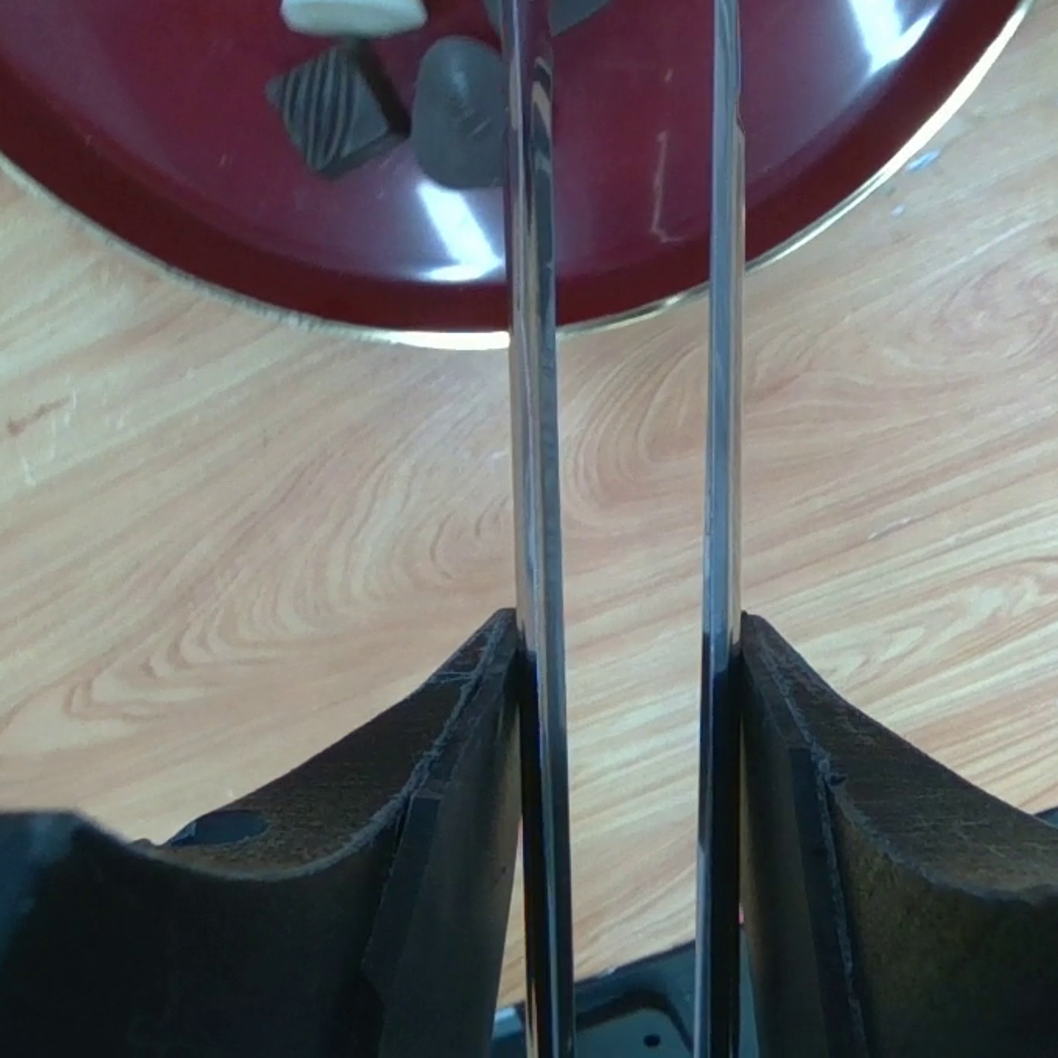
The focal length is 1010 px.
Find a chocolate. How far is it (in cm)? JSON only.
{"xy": [333, 98], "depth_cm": 23.6}
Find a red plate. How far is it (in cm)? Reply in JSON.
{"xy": [98, 44], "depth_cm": 24.8}
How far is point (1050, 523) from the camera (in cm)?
29.8
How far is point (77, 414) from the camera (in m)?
0.28
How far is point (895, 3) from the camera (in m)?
0.24
